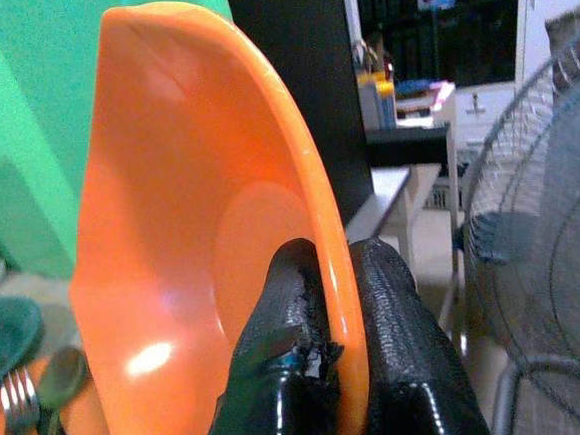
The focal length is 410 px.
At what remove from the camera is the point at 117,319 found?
0.628 feet

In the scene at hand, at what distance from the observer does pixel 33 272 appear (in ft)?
1.838

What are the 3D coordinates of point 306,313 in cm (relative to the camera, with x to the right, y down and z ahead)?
(0.3, 1.5, 6.3)

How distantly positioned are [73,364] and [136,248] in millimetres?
207

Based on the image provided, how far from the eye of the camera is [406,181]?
648 mm

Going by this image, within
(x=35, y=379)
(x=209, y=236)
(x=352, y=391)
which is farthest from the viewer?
(x=35, y=379)

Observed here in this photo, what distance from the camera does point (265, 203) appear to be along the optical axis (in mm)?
128

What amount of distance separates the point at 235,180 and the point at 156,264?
73 mm

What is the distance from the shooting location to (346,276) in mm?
62

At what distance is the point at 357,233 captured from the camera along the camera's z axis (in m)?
0.500

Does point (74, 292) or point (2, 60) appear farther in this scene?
point (2, 60)

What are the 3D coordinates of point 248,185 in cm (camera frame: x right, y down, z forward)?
(-1.4, -1.0, 13.4)

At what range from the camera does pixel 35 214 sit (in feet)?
1.531

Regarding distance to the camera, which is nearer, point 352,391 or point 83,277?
point 352,391

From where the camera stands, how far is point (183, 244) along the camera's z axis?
6.89 inches

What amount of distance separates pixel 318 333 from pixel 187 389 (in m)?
0.143

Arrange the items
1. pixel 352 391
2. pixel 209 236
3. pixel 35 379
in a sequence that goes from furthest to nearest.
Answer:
pixel 35 379 → pixel 209 236 → pixel 352 391

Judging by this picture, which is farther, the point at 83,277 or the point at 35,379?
the point at 35,379

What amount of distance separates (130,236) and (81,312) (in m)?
0.044

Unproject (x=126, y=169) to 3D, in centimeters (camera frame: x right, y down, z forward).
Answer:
(-6.6, -1.9, 16.6)

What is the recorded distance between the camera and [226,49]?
0.258ft

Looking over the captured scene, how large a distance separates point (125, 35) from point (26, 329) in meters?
0.381

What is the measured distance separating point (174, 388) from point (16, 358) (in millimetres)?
252
